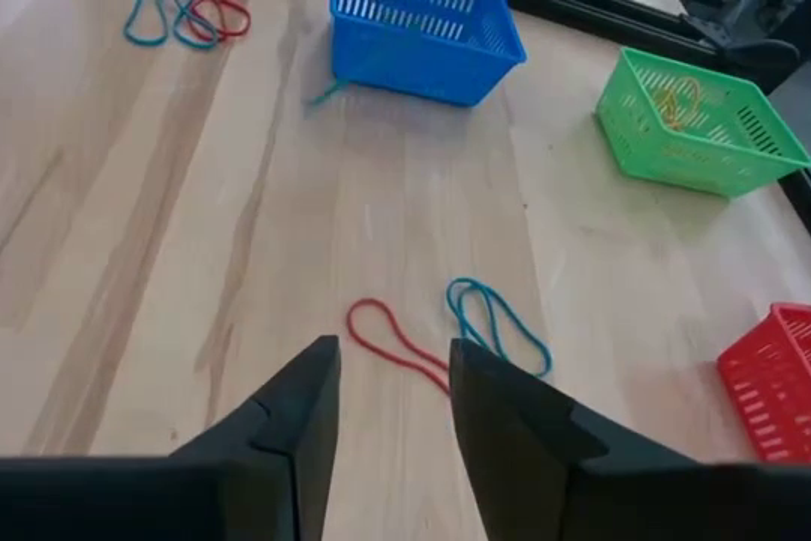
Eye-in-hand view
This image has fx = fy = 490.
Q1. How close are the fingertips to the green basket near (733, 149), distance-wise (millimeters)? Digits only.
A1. 409

